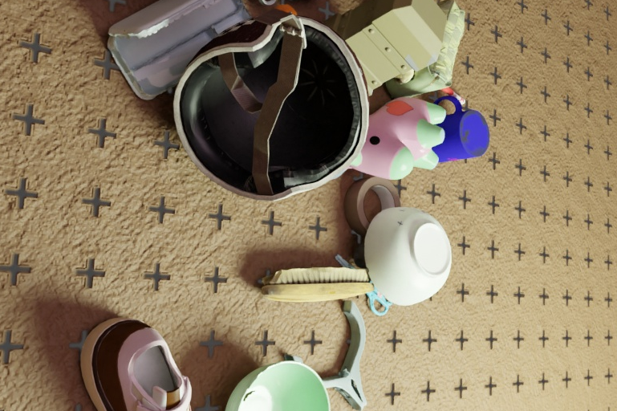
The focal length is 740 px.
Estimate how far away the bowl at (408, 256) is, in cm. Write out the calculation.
Edges: (408, 207), (408, 306)
Actual size across the line of sight ≈ 15.0 cm
Apparent size = 306 − 207 = 99 px
Distance = focal length × actual size / apparent size = 740 × 15.0 / 99 = 112.1 cm
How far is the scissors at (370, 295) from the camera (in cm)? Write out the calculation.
Edges: (334, 258), (387, 312)
Actual size across the line of sight ≈ 11.7 cm
Apparent size = √((387 − 334)² + (312 − 258)²) = 76 px
Distance = focal length × actual size / apparent size = 740 × 11.7 / 76 = 113.9 cm
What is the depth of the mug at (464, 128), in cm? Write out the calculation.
Edges: (453, 95), (453, 161)
Actual size across the line of sight ≈ 11.2 cm
Apparent size = 161 − 95 = 66 px
Distance = focal length × actual size / apparent size = 740 × 11.2 / 66 = 125.6 cm
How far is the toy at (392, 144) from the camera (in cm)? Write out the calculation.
Edges: (351, 162), (438, 162)
Actual size across the line of sight ≈ 13.4 cm
Apparent size = 438 − 351 = 87 px
Distance = focal length × actual size / apparent size = 740 × 13.4 / 87 = 114.0 cm
